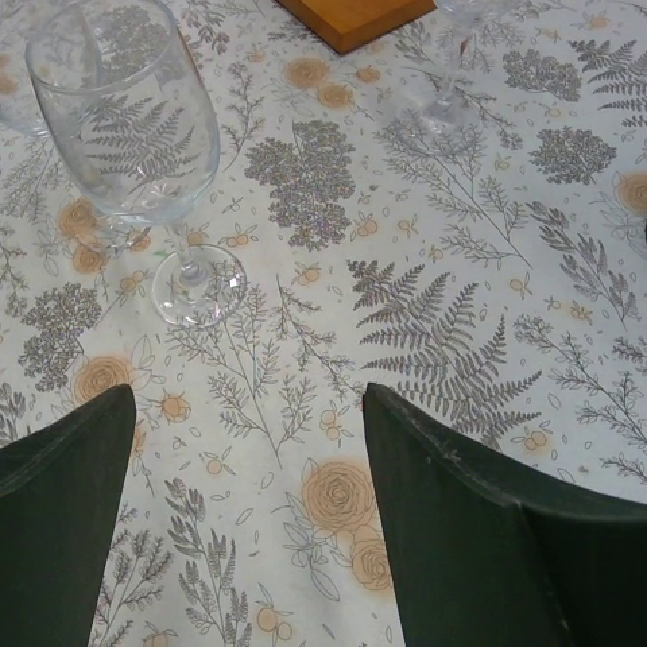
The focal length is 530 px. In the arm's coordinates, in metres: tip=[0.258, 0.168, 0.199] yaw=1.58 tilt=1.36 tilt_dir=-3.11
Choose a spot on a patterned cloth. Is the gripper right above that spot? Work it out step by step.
Patterned cloth: at (484, 282)
Where the gripper would land: (278, 509)
Error right in the image ≈ 0.144 m
Error up in the image ≈ 0.148 m
Image right, in the arm's axes = (cos(yaw), sin(yaw)) = (cos(1.58), sin(1.58)) = (-0.009, 1.000)
Image up, in the arm's axes = (-sin(yaw), cos(yaw)) = (-1.000, -0.009)
Move = error right · image right + error up · image up = 0.144 · (-0.009, 1.000) + 0.148 · (-1.000, -0.009) = (-0.149, 0.143) m
Target = tip + move = (0.258, 0.168) + (-0.149, 0.143) = (0.109, 0.311) m
Distance to move = √((-0.149)² + 0.143²) = 0.207 m
Lined up (within 0.02 m)? 0.207 ≥ 0.02, so no
